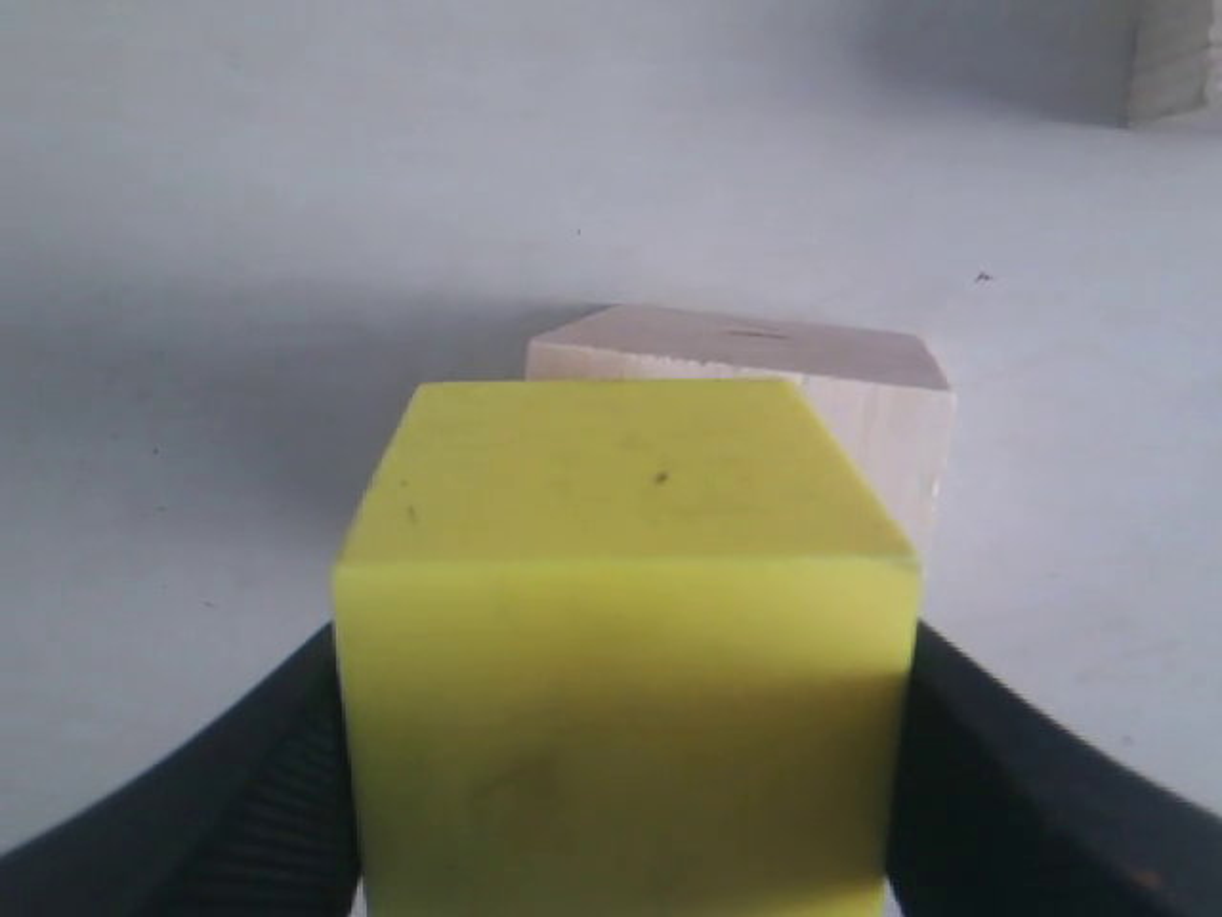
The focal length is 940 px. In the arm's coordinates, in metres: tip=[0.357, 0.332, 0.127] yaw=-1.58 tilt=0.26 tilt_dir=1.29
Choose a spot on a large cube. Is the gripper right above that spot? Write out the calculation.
Large cube: pixel (842, 383)
Spot straight below the gripper: (619, 685)
Offset right in the image ~ 0.025 m
Offset up in the image ~ 0.025 m
Image right, in the arm's axes = (cos(yaw), sin(yaw)) = (cos(-1.58), sin(-1.58)) = (-0.009, -1.000)
Image up, in the arm's axes = (-sin(yaw), cos(yaw)) = (1.000, -0.009)
Move = offset right * image right + offset up * image up = 0.025 * (-0.009, -1.000) + 0.025 * (1.000, -0.009) = (0.025, -0.025) m
Target = tip + move = (0.357, 0.332) + (0.025, -0.025) = (0.382, 0.307) m
Length of the move = sqrt(0.025**2 + (-0.025)**2) = 0.035 m
Lined up (within 0.02 m)? 0.035 >= 0.02, so no
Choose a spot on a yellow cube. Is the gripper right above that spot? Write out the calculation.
Yellow cube: pixel (623, 650)
Spot straight below the gripper: (619, 685)
Offset right in the image ~ 0.006 m
Offset up in the image ~ 0.020 m
Image right, in the arm's axes = (cos(yaw), sin(yaw)) = (cos(-1.58), sin(-1.58)) = (-0.009, -1.000)
Image up, in the arm's axes = (-sin(yaw), cos(yaw)) = (1.000, -0.009)
Move = offset right * image right + offset up * image up = 0.006 * (-0.009, -1.000) + 0.020 * (1.000, -0.009) = (0.020, -0.006) m
Target = tip + move = (0.357, 0.332) + (0.020, -0.006) = (0.377, 0.326) m
Length of the move = sqrt(0.020**2 + (-0.006)**2) = 0.021 m
Lined up (within 0.02 m)? 0.021 >= 0.02, so no
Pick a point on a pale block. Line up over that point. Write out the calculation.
Pale block: pixel (1177, 69)
Spot straight below the gripper: (619, 685)
Offset right in the image ~ 0.084 m
Offset up in the image ~ 0.083 m
Image right, in the arm's axes = (cos(yaw), sin(yaw)) = (cos(-1.58), sin(-1.58)) = (-0.009, -1.000)
Image up, in the arm's axes = (-sin(yaw), cos(yaw)) = (1.000, -0.009)
Move = offset right * image right + offset up * image up = 0.084 * (-0.009, -1.000) + 0.083 * (1.000, -0.009) = (0.082, -0.085) m
Target = tip + move = (0.357, 0.332) + (0.082, -0.085) = (0.439, 0.247) m
Length of the move = sqrt(0.082**2 + (-0.085)**2) = 0.118 m
Lined up already (within 0.02 m)? 0.118 >= 0.02, so no
